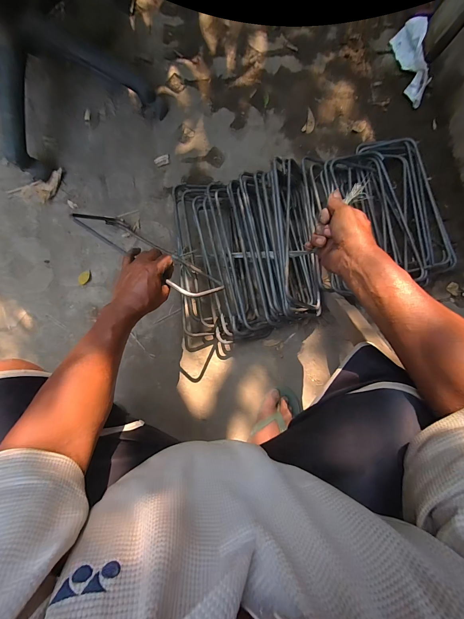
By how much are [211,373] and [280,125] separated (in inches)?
27.10

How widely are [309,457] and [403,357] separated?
18.6 centimetres

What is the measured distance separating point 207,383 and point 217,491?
0.415 metres

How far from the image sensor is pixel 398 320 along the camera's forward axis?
32.8 cm

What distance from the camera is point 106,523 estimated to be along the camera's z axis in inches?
9.19

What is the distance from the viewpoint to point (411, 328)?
314 mm

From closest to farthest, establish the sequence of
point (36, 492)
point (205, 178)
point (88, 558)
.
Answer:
point (88, 558) < point (36, 492) < point (205, 178)

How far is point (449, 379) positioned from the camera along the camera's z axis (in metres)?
0.280

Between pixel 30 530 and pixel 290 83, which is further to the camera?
pixel 290 83

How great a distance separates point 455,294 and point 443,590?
771 mm

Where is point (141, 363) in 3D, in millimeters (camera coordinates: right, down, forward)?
(-227, 135, 687)

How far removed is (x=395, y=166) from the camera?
694 mm

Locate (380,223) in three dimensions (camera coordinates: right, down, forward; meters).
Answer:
(0.385, -0.223, 0.706)

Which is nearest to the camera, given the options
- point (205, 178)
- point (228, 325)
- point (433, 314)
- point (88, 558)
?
point (88, 558)

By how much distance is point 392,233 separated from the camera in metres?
0.699

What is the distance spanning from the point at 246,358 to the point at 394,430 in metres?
0.406

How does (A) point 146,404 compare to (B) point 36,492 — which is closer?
(B) point 36,492

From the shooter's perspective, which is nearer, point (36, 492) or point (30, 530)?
point (30, 530)

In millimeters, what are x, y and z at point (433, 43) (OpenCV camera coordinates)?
(513, -676, 694)

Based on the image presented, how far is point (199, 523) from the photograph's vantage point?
232mm

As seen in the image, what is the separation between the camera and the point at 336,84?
2.442 ft

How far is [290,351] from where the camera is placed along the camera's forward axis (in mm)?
708

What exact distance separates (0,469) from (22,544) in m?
0.080
